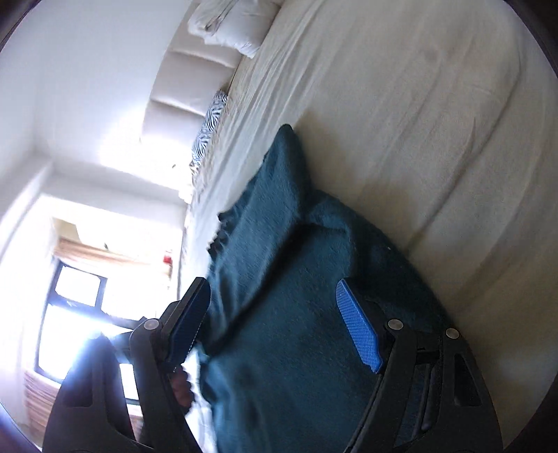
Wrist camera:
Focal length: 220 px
i need the depth for the surface at (x=143, y=210)
Round it.
220 centimeters

So how far is the surface at (x=329, y=139) from the surface at (x=143, y=210)? Round it.
254 centimeters

Need depth of the surface at (x=329, y=139) from the camera. Round it.
21 centimeters

Along the optical axis, what's the offset from the surface at (x=400, y=339) to the surface at (x=297, y=329)? Round it.
12 centimeters

Of the surface at (x=440, y=247) and the surface at (x=235, y=286), which has the smaller depth?
The surface at (x=440, y=247)

Estimate the camera's range to the surface at (x=415, y=250). Round it.
11 centimeters

distance from the surface at (x=415, y=250) to the surface at (x=440, y=247)? Round it.
2 centimeters

Measure the straight-line distance from the surface at (x=235, y=286) to the surface at (x=297, y=329). Round it.
14 centimeters

